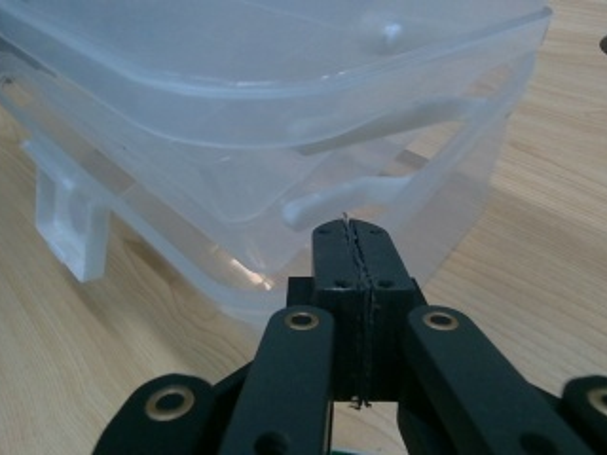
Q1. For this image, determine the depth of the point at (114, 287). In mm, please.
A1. 276 mm

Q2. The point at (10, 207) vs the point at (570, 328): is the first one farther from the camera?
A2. Yep

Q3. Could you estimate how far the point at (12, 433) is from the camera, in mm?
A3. 226 mm

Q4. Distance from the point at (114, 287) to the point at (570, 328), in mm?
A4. 271 mm

